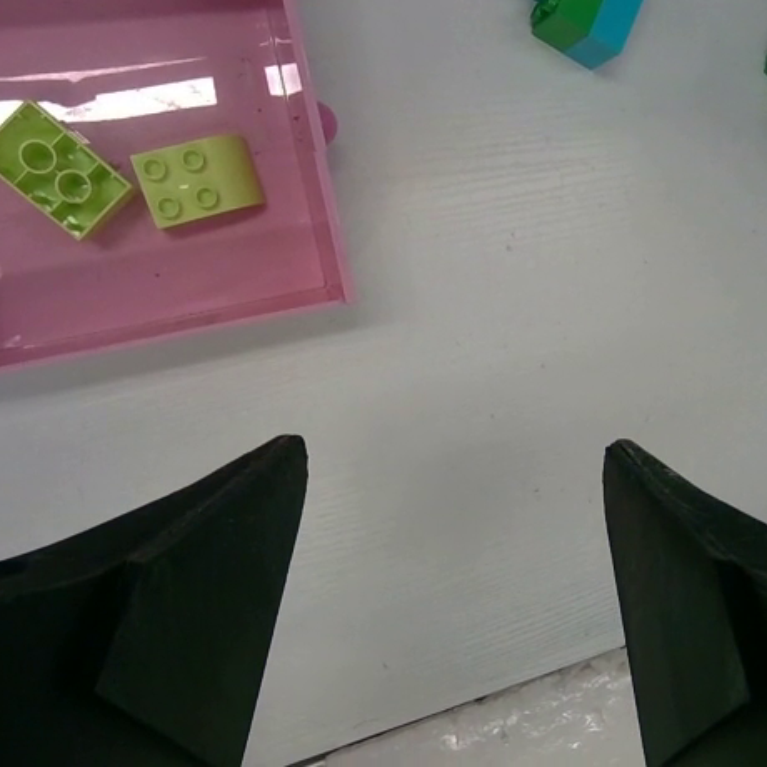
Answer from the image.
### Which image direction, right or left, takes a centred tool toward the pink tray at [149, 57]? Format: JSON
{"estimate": "left"}

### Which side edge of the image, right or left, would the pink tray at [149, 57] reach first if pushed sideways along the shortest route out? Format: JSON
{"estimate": "left"}

